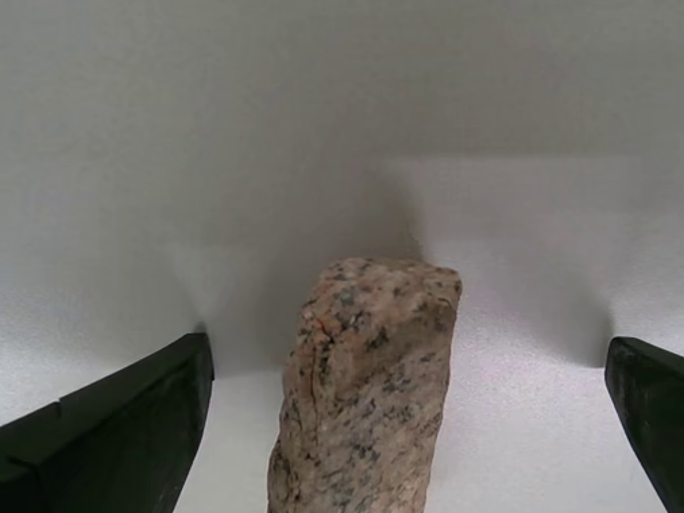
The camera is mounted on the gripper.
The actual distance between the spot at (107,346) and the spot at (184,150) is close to 0.046 m.
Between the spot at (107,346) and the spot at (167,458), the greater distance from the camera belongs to the spot at (107,346).
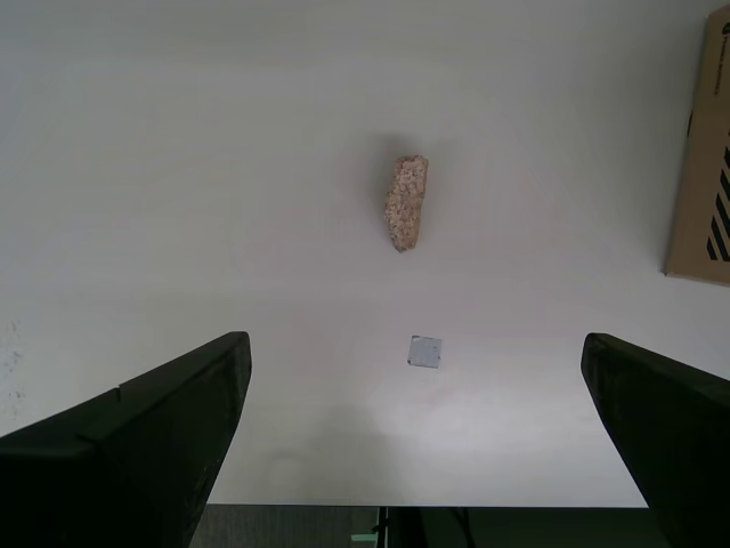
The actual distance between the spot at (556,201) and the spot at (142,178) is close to 0.318 m.
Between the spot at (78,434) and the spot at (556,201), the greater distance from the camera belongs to the spot at (556,201).
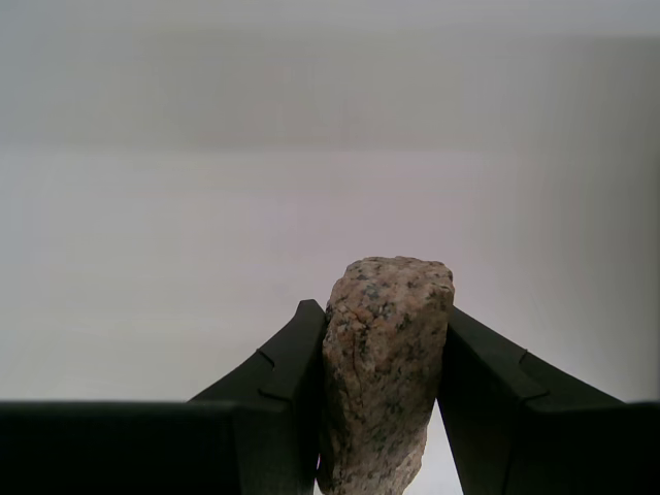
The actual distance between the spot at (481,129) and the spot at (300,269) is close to 0.152 m.
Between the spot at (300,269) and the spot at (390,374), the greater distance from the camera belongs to the spot at (300,269).
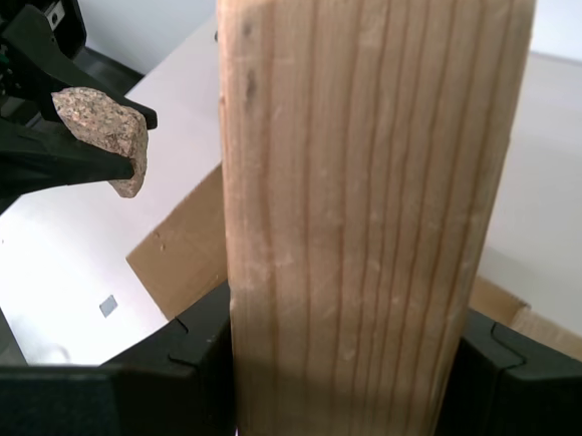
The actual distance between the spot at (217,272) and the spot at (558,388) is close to 0.356 m.
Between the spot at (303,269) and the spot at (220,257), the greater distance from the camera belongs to the spot at (220,257).
